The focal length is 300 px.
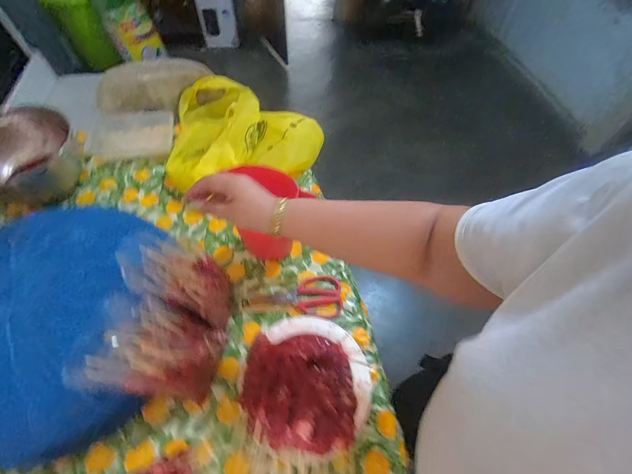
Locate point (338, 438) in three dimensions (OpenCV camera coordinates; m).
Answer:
(0.040, 0.354, 0.525)

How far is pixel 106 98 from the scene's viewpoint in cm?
100.4

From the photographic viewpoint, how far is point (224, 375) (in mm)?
603

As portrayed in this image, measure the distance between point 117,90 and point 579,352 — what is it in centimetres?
128.2

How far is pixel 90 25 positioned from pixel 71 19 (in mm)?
92

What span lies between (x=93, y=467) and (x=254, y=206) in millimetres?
538

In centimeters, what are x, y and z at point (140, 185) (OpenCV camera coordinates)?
(-49.3, -14.5, 84.0)

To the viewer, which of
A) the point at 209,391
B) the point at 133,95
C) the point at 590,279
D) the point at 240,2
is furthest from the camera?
the point at 240,2

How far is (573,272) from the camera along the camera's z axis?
20.1 cm

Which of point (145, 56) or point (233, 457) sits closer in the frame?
point (233, 457)

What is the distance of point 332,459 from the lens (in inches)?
20.31

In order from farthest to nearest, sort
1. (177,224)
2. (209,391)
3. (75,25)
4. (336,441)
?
1. (75,25)
2. (177,224)
3. (209,391)
4. (336,441)

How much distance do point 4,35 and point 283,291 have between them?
6.823ft

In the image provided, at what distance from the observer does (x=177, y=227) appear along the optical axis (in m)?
0.776

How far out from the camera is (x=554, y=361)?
191mm

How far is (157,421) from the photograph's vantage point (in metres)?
0.554

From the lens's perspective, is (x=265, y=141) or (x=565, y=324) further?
(x=265, y=141)

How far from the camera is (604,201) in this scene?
0.201 m

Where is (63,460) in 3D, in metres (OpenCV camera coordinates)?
(-0.439, 0.389, 0.520)

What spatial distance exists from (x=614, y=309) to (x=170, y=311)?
53.7cm

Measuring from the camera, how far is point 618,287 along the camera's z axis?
0.577 ft

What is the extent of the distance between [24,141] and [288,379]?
918 millimetres

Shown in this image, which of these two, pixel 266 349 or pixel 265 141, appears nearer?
pixel 266 349
